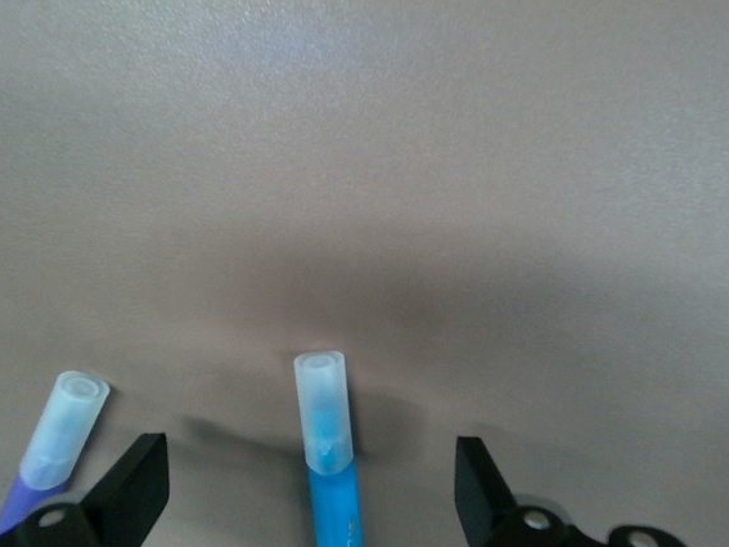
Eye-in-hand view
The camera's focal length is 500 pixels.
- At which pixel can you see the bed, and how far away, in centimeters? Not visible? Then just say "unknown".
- unknown
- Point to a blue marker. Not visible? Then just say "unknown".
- <336, 485>
